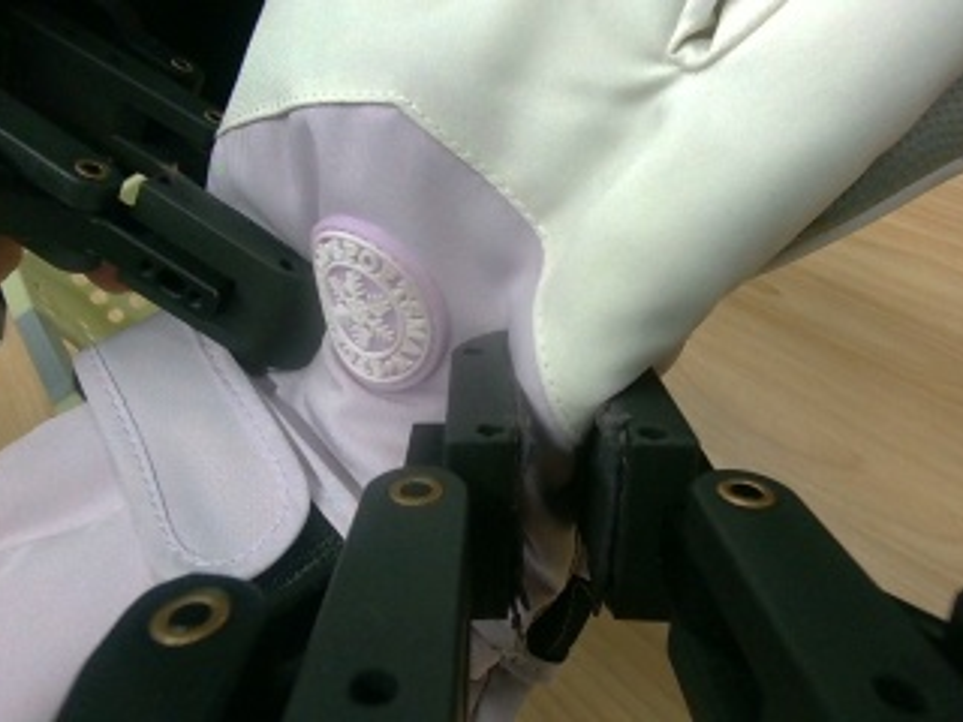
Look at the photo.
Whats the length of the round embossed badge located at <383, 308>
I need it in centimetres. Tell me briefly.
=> I'd say 2.7 centimetres.
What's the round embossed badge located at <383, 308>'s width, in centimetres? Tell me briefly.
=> It's about 1.8 centimetres across.
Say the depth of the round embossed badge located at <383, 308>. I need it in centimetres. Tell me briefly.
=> I'd estimate 10.3 centimetres.
